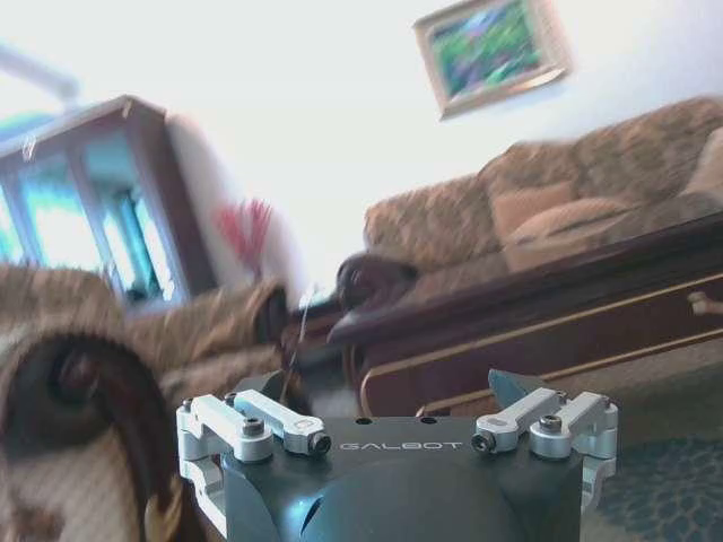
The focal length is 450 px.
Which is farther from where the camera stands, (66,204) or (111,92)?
(111,92)

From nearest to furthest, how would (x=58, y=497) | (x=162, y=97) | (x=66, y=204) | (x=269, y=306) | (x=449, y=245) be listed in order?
(x=58, y=497) → (x=269, y=306) → (x=449, y=245) → (x=66, y=204) → (x=162, y=97)

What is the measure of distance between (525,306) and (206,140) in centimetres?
285.6

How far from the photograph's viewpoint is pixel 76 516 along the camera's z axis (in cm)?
77.6

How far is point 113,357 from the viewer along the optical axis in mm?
814

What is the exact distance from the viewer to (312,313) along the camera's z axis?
217.3 cm

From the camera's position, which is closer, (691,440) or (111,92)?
(691,440)

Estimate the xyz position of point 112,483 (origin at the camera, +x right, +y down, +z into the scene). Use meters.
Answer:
(-0.445, 0.368, 0.788)

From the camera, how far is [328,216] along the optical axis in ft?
9.775

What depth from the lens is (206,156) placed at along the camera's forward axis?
3084mm

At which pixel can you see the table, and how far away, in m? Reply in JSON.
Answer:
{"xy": [565, 316], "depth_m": 0.776}

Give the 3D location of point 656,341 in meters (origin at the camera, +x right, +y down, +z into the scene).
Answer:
(0.510, 0.111, 0.764)

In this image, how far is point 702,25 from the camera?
2.582 m

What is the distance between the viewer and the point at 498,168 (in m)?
2.576

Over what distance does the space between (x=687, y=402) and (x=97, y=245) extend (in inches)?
120.98

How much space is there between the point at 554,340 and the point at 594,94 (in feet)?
8.247

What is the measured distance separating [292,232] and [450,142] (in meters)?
1.189

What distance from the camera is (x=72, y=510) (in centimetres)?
78.2
